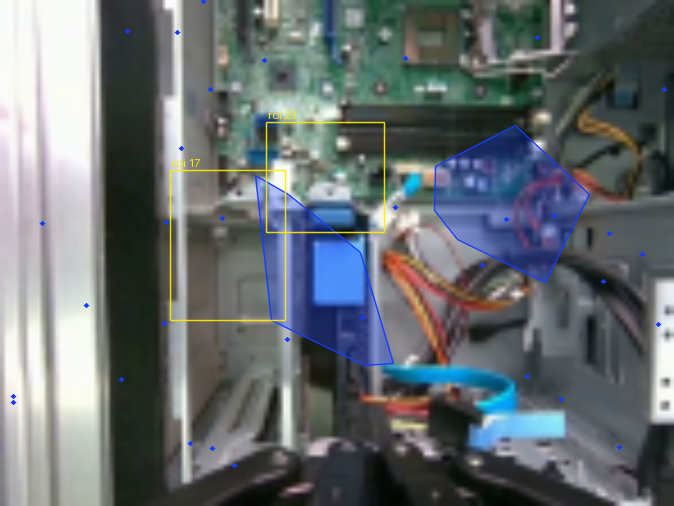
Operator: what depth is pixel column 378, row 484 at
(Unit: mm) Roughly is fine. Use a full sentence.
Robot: The camera depth at pixel column 378, row 484 is 112 mm.
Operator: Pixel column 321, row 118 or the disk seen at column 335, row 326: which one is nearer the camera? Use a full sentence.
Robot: Comparing pixel column 321, row 118 and the disk seen at column 335, row 326, the smaller distance from the camera belongs to the disk seen at column 335, row 326.
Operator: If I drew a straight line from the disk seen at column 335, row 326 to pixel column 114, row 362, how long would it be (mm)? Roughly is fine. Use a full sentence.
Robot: From the disk seen at column 335, row 326 to pixel column 114, row 362 it is 84 mm.
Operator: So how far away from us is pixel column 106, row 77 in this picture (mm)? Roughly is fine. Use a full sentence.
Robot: The distance between the lens and pixel column 106, row 77 is 146 mm.
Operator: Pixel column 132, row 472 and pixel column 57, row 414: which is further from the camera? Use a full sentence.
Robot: Comparing pixel column 57, row 414 and pixel column 132, row 472, the more distant object is pixel column 57, row 414.
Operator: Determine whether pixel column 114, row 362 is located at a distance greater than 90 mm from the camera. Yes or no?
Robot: yes
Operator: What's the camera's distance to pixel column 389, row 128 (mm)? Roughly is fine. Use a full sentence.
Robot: In this image, the depth of pixel column 389, row 128 is roughly 304 mm.
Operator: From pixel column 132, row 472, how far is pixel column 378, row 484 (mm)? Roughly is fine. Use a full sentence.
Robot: Taking depth into account, pixel column 132, row 472 and pixel column 378, row 484 are 97 mm apart.
